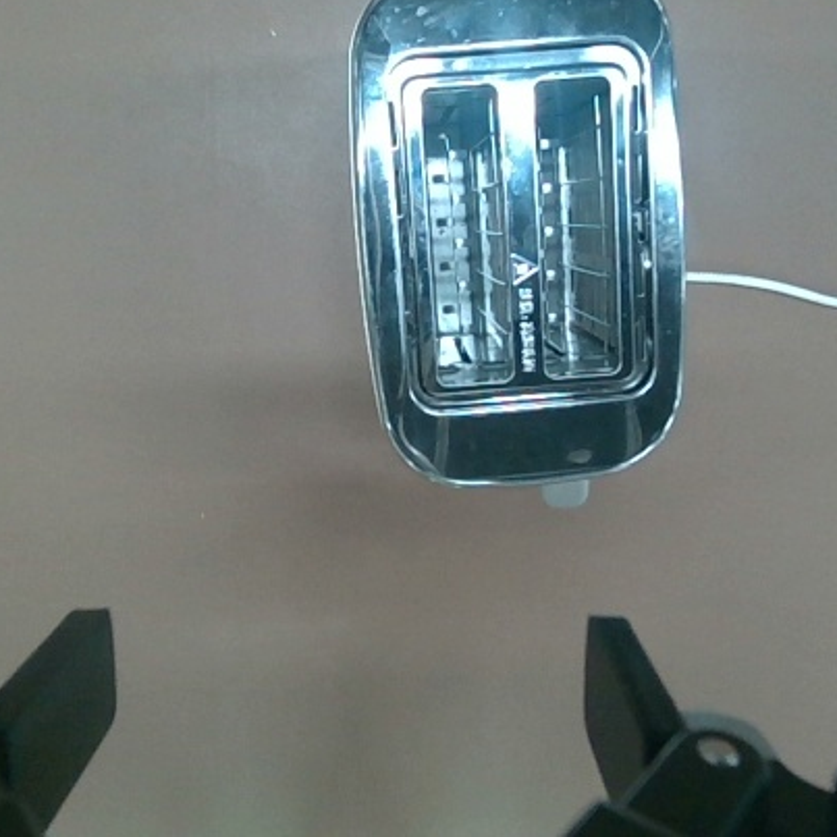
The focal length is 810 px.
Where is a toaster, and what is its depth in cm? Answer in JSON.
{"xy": [514, 214], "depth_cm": 37.5}
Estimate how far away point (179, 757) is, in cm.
61.3
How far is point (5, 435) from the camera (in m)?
0.571
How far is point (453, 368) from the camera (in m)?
0.394
